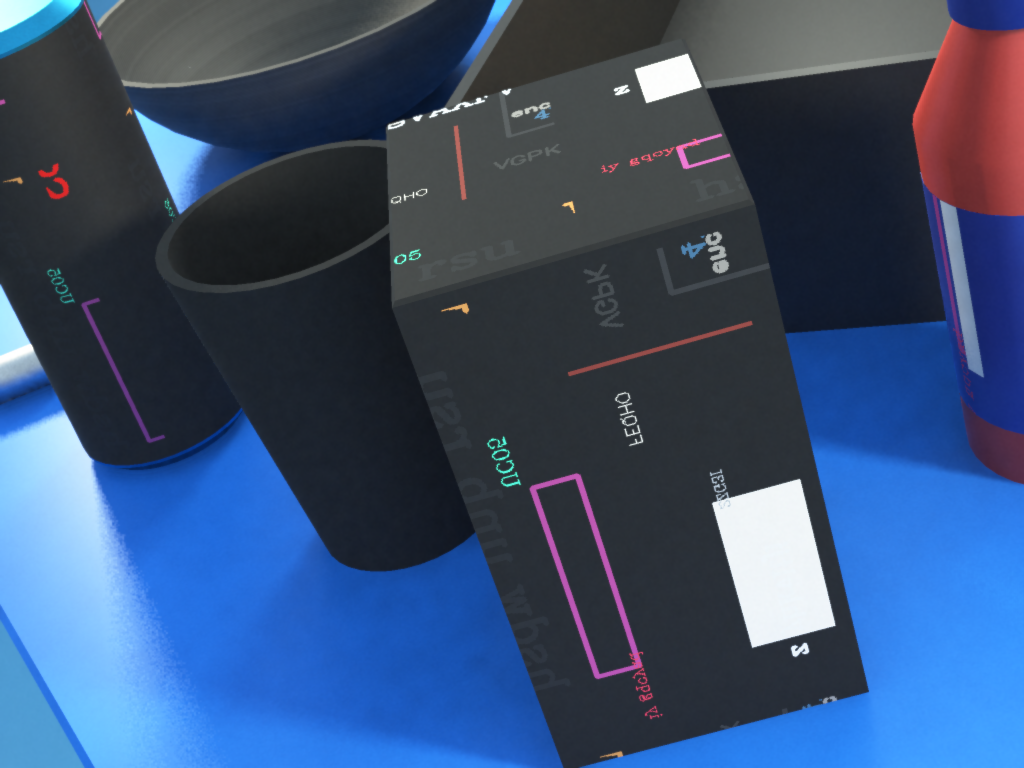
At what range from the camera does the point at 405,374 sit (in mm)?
410

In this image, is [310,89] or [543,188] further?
[310,89]

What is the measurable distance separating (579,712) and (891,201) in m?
0.164

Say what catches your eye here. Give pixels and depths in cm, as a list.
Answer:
- box [620,403]: 32.1 cm

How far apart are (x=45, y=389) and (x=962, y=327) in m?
0.309

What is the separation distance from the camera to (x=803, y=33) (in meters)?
0.628

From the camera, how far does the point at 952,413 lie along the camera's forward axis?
432 mm

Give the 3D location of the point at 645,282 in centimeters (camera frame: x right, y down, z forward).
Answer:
(2.3, -1.8, 30.9)

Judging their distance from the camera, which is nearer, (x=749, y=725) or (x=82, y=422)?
(x=749, y=725)

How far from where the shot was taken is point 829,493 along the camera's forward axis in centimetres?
42.0

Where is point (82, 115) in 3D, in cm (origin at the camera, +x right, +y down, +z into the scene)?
(-11.1, -6.9, 46.0)

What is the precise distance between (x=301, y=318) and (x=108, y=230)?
104 mm

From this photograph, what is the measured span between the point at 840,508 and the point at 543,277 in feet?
0.452

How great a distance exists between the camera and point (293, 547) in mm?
463

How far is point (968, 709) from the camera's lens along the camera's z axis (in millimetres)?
353

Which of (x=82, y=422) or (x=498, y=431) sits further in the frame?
(x=82, y=422)

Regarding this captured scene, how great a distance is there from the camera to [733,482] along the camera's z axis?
333mm

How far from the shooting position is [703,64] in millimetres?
630
